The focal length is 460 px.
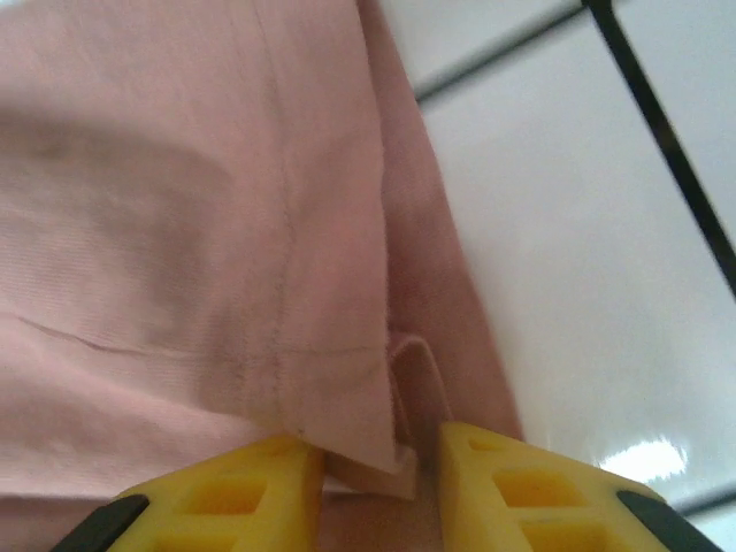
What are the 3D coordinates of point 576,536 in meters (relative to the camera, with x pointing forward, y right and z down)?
(0.058, 0.027, 0.033)

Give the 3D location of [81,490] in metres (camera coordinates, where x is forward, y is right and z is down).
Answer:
(0.108, -0.069, 0.050)

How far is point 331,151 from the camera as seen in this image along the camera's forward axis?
0.092m

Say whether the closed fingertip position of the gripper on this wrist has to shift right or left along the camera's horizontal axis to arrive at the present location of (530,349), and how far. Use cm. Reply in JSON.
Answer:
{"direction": "right", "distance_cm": 3.2}

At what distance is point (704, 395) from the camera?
0.292ft

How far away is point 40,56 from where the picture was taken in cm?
10.3

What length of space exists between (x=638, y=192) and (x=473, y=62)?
42 mm

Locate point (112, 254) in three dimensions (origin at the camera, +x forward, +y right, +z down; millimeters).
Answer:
(100, -57, -6)

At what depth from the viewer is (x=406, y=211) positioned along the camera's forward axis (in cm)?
9.5

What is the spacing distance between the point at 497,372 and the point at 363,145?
54mm

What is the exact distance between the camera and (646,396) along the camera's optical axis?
0.298 ft

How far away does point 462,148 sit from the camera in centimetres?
9.3

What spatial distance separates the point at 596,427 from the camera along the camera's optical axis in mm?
93

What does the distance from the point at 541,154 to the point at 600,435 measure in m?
0.059

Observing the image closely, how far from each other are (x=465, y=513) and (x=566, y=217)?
59 millimetres

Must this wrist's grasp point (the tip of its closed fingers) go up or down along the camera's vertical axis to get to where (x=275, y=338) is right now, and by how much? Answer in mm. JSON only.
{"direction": "up", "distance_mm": 22}

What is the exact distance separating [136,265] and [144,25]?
0.172ft

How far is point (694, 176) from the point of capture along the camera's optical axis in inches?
3.42

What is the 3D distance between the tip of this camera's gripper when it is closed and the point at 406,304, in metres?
0.030

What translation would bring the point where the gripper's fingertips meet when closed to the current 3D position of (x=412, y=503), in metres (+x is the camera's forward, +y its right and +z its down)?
(0.001, 0.007, 0.012)

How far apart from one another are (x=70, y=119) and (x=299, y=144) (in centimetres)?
5.5

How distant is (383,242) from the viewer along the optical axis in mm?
89
